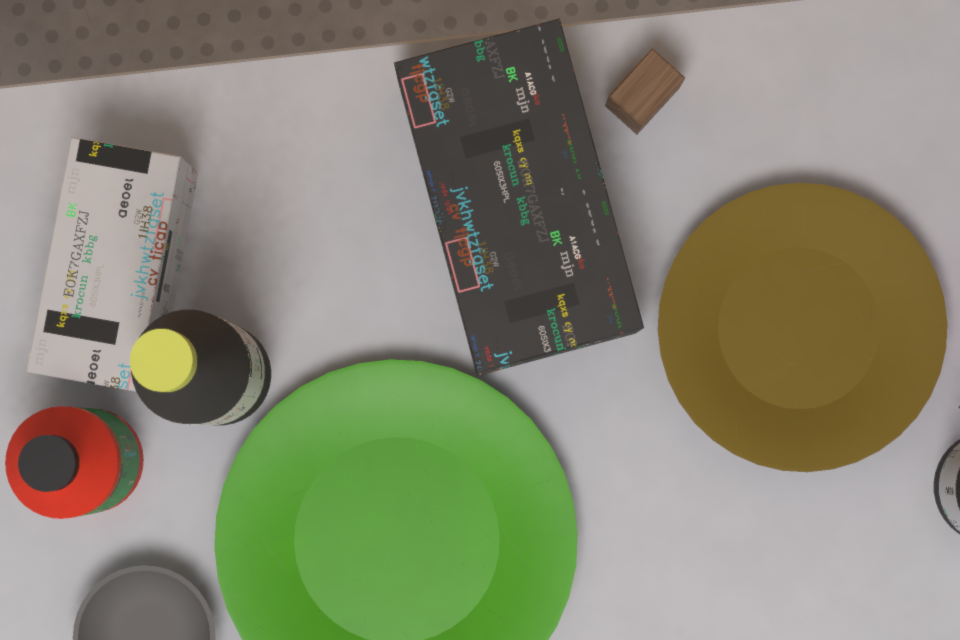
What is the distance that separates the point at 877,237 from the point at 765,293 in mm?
73

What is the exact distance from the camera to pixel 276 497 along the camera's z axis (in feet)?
3.989

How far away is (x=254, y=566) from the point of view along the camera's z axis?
121.1cm

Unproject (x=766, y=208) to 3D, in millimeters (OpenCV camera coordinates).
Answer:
(167, -65, 1220)

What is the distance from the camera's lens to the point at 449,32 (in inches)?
74.49

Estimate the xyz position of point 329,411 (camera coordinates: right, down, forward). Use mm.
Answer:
(-88, 53, 1216)

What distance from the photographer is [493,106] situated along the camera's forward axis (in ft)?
3.840

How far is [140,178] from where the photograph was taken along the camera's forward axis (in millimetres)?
1160

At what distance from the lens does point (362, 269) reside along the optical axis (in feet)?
4.045

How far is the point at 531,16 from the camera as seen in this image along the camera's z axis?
1.893 metres

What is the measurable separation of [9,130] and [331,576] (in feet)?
1.066

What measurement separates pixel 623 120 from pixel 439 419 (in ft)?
0.677

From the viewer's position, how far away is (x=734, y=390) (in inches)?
48.12

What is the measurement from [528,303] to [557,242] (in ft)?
0.124

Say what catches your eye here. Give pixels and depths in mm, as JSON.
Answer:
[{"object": "plate", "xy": [802, 327], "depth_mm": 1227}, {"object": "box", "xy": [518, 197], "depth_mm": 1168}]
